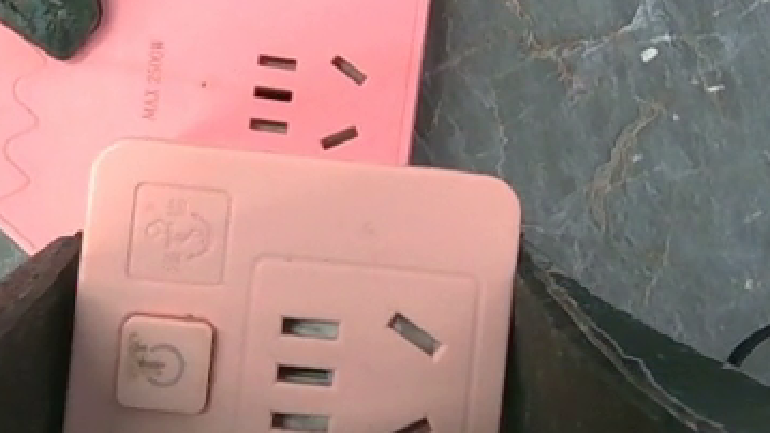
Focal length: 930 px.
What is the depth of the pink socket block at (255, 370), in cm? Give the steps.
Physical span ≈ 5.7 cm
Opposite edges: (71, 352), (500, 395)
Apparent span = √((500 − 71)² + (395 − 352)²) = 431 px
Distance from the camera = focal length × physical span / apparent span = 930 × 5.7 / 431 = 12.3 cm
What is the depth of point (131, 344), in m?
0.121
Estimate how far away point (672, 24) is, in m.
0.206
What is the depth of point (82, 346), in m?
0.122
